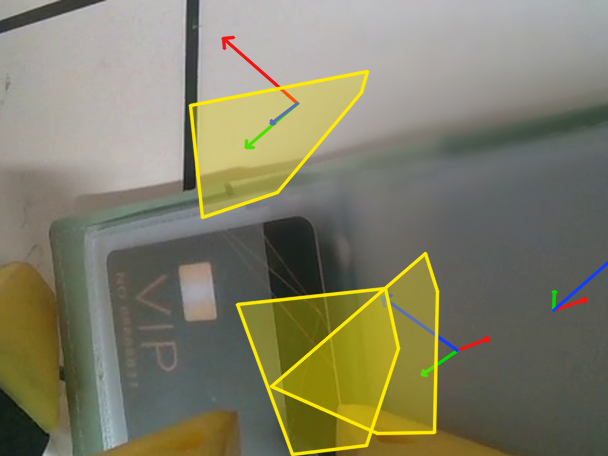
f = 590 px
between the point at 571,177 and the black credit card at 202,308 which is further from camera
The black credit card at 202,308
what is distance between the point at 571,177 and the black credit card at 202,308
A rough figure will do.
~0.07 metres
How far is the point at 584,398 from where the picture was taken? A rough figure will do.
~0.08 metres
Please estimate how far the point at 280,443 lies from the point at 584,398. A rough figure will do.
~0.05 metres
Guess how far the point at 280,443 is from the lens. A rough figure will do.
~0.11 metres
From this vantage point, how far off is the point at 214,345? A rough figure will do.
~0.11 metres
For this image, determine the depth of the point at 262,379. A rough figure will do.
~0.11 metres
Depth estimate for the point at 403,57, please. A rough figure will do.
~0.10 metres
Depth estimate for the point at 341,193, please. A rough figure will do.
~0.10 metres
